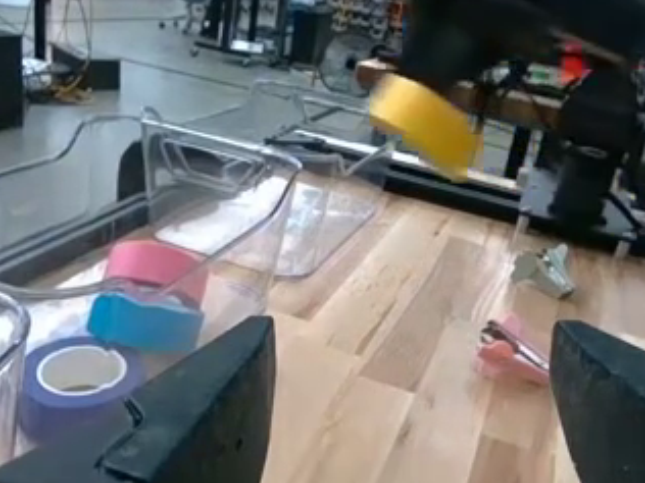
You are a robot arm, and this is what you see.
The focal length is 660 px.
the purple tape roll at <82, 373> vs the pink stapler remover at <509, 359> closest: purple tape roll
object width the blue tape roll at <156, 325> (cm): 2.9
true length of the blue tape roll at <156, 325> (cm): 6.2
depth to the blue tape roll at <156, 325> (cm): 36.6
